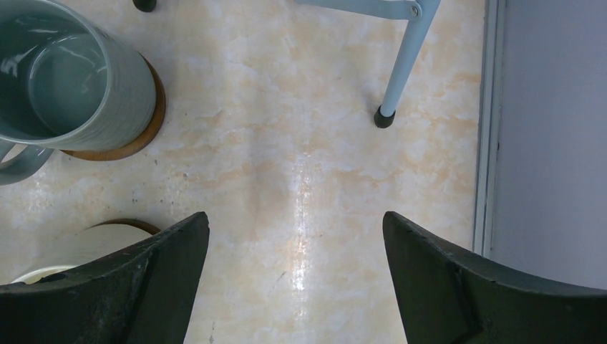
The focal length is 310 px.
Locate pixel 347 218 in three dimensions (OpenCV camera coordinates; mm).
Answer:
(46, 47, 326)

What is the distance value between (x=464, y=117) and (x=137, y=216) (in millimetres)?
357

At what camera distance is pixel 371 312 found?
33.4 cm

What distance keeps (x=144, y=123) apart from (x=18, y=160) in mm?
92

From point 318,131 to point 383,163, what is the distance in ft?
0.257

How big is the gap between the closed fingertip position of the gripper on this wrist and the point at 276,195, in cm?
16.5

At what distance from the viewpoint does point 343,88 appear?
0.321m

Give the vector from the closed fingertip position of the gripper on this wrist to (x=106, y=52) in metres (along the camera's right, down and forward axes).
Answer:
(-0.121, -0.097, 0.044)

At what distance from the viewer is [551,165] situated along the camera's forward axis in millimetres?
325

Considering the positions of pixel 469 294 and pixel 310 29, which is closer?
pixel 469 294

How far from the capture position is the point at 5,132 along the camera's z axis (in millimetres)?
191

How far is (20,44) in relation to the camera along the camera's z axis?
8.72 inches

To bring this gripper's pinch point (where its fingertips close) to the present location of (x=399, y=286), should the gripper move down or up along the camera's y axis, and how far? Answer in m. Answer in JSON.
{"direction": "down", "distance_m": 0.025}

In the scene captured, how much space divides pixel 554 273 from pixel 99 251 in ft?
1.370

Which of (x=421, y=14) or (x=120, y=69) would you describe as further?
(x=120, y=69)

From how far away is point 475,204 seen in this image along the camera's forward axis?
355 millimetres

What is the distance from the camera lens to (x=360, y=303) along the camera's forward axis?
0.331 meters

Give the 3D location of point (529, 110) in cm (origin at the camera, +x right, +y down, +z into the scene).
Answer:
(25.8, -7.3, 35.0)

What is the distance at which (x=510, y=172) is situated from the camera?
374 millimetres

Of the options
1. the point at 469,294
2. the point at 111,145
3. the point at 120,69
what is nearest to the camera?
the point at 469,294

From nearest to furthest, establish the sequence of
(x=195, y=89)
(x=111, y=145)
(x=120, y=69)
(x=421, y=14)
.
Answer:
(x=421, y=14), (x=120, y=69), (x=111, y=145), (x=195, y=89)

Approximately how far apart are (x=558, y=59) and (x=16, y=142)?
1.549 feet

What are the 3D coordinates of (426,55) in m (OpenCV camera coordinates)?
(0.134, -0.129, 0.336)

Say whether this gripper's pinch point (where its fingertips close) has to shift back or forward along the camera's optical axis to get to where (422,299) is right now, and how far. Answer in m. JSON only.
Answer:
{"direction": "back", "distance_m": 0.048}

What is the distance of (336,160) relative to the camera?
32.2 cm

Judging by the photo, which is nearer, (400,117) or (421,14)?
(421,14)

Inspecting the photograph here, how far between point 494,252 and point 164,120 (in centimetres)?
41.6
